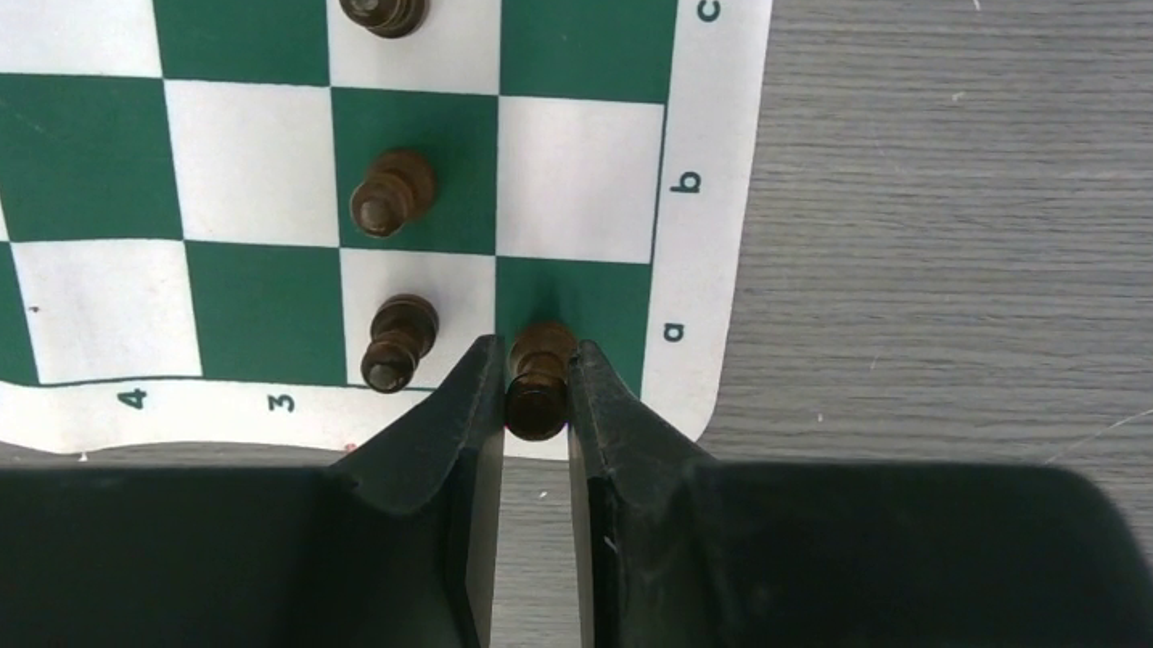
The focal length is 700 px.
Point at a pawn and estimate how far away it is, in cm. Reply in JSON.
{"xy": [407, 317], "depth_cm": 16.2}
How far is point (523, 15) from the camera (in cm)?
14.8
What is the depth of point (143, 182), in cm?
15.5
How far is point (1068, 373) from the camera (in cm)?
17.8
